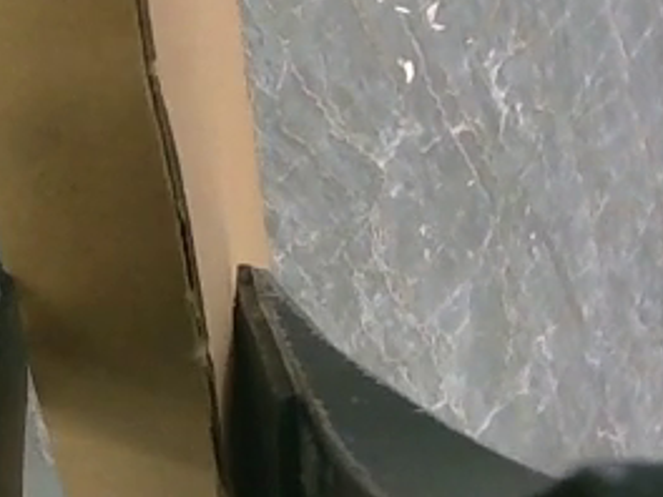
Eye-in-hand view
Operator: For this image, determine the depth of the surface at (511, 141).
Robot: Estimated at 43.3 centimeters.
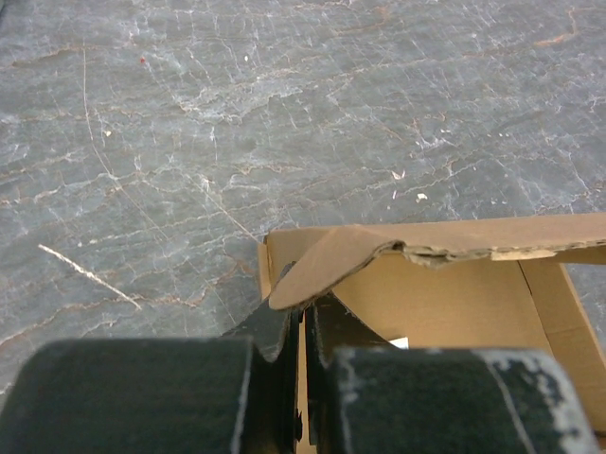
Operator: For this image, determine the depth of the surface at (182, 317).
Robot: Estimated at 21.2 centimeters.
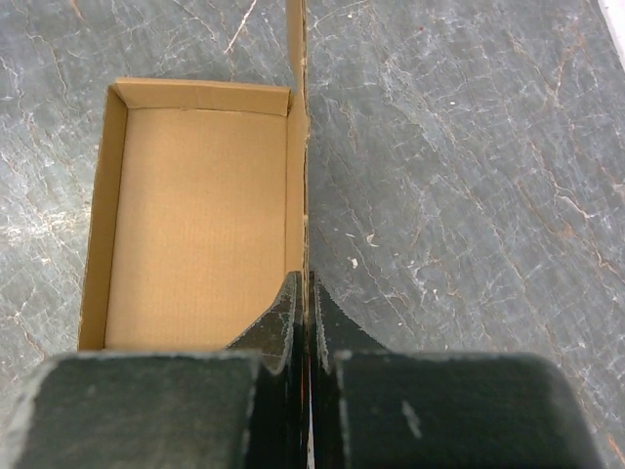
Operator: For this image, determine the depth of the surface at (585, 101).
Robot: Estimated at 38.9 centimeters.
